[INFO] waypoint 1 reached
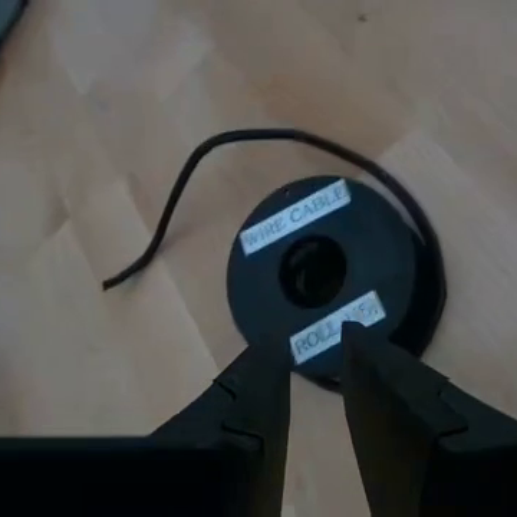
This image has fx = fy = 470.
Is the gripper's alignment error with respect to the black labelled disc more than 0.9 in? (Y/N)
N

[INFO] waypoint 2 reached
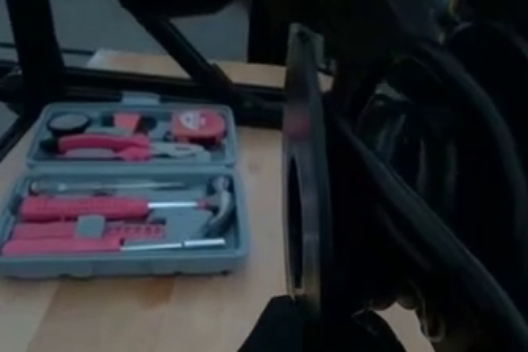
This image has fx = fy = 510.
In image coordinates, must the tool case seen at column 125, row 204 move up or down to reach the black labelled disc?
up

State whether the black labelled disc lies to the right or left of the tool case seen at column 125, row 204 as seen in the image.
right

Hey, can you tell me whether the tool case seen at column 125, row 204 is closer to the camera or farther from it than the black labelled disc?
farther

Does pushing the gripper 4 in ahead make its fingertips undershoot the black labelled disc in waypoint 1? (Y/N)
N

